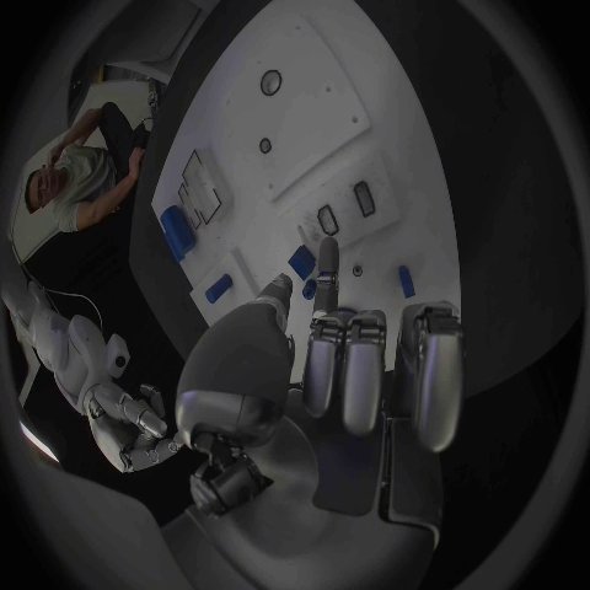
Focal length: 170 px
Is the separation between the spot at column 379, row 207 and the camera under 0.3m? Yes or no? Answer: yes
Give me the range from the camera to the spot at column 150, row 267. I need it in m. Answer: The spot at column 150, row 267 sits about 0.336m away.
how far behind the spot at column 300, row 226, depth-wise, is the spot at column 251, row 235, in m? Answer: 0.030m.
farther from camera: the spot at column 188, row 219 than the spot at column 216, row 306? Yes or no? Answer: no
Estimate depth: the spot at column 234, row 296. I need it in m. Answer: I'd estimate 0.225m.
